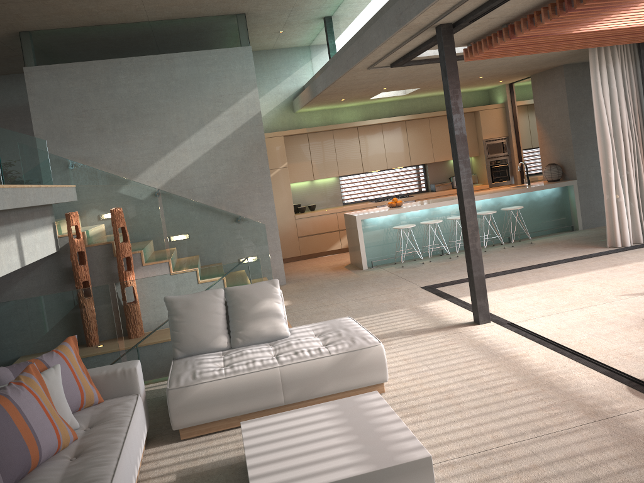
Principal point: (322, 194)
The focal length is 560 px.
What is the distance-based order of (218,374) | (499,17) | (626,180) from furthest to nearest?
(626,180)
(499,17)
(218,374)

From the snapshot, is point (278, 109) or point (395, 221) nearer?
point (395, 221)

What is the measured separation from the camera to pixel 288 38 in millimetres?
10636

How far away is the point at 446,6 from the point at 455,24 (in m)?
0.67

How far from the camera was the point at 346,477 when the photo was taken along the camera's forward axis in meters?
2.69

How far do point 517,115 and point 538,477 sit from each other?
9872 millimetres

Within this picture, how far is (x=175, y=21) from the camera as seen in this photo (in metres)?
8.44

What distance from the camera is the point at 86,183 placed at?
696 centimetres

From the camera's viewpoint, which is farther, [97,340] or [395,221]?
[395,221]

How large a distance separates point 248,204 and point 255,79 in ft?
6.43

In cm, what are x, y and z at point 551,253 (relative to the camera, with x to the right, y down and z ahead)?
(343, 88, 828)

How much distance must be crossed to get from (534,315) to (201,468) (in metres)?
3.62

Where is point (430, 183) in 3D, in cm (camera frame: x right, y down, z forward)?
(237, -24, 1216)

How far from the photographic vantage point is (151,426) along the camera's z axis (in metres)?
4.19

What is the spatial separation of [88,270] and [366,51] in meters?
4.24

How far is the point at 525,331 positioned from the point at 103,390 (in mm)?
3608

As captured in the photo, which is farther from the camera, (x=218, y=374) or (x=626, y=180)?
(x=626, y=180)

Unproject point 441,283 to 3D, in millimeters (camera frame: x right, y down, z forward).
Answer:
(1587, 1181, 7364)

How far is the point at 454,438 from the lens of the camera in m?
3.38

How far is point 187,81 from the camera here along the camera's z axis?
8.48m

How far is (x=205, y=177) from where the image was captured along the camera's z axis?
8.56 m

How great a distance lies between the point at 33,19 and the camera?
298 inches

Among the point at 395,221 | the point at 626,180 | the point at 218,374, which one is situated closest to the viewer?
the point at 218,374
